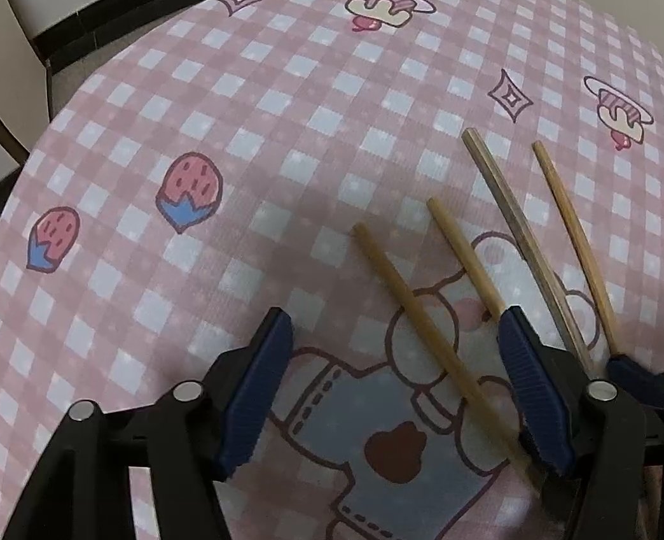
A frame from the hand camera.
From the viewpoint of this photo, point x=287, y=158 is 14.8 centimetres away.
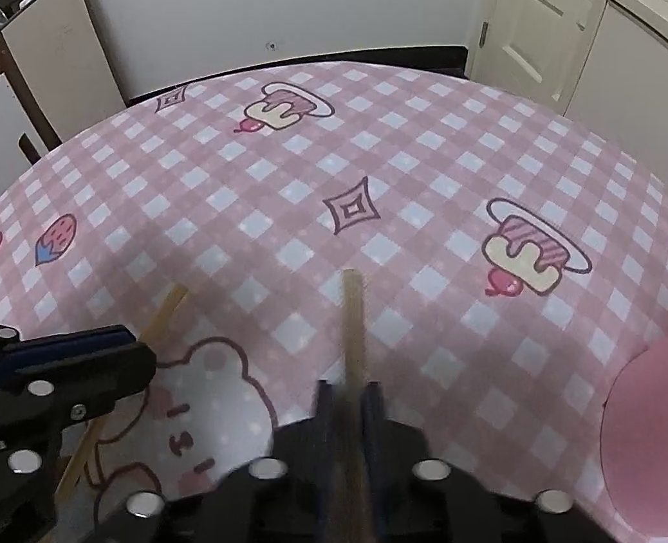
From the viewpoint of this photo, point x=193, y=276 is 15.5 centimetres away.
